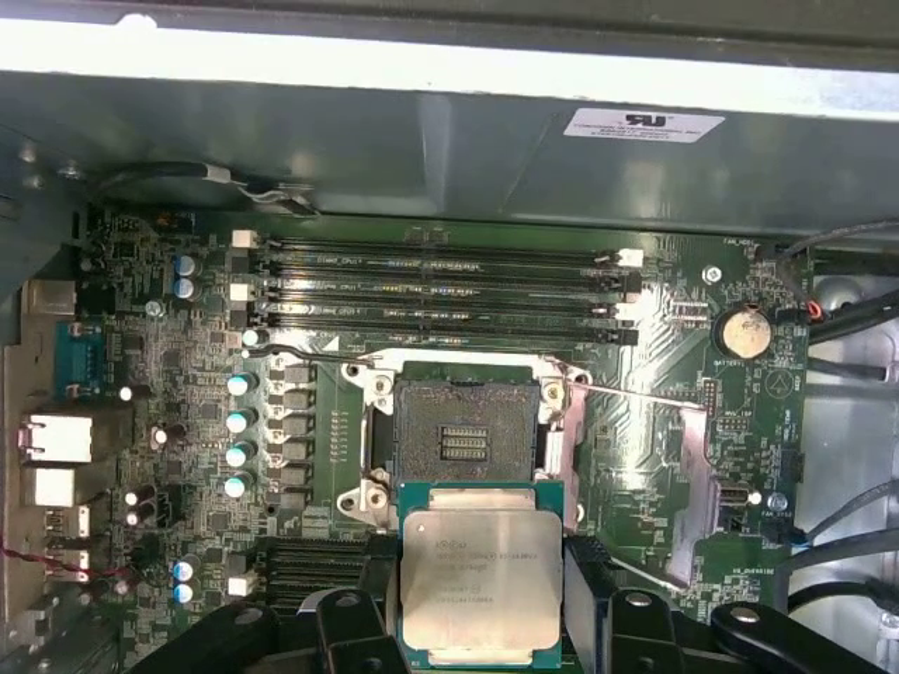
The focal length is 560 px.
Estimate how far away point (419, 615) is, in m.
0.14
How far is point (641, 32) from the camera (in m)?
0.08
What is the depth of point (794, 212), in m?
0.19
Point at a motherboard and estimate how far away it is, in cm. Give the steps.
Pixel: (306, 368)
Opposite edges: (117, 437), (798, 449)
Size in the image = sqrt((798 - 117)^2 + (449 - 437)^2) = 681 px
True size ≈ 28.5 cm
Depth = focal length * true size / size in the image = 560 * 28.5 / 681 = 23.4 cm
